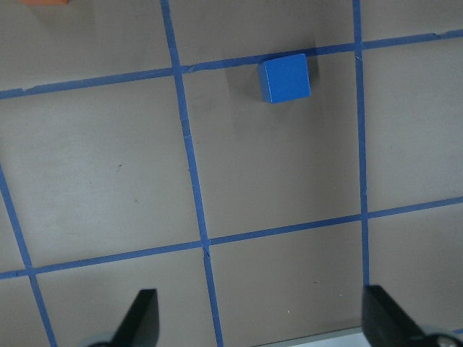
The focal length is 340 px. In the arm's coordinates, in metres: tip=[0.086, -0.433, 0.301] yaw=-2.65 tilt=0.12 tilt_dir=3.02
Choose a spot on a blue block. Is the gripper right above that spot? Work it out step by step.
Blue block: pixel (283, 76)
Going straight down, the gripper lands at: (221, 178)
Error right in the image ≈ 0.075 m
Error up in the image ≈ 0.129 m
Image right, in the arm's axes = (cos(yaw), sin(yaw)) = (cos(-2.65), sin(-2.65)) = (-0.882, -0.472)
Image up, in the arm's axes = (-sin(yaw), cos(yaw)) = (0.472, -0.882)
Move = error right × image right + error up × image up = 0.075 × (-0.882, -0.472) + 0.129 × (0.472, -0.882) = (-0.005, -0.149) m
Target = tip + move = (0.086, -0.433) + (-0.005, -0.149) = (0.081, -0.582) m
Length of the move = √((-0.005)² + (-0.149)²) = 0.149 m
Lined up (within 0.02 m)? 0.149 ≥ 0.02, so no
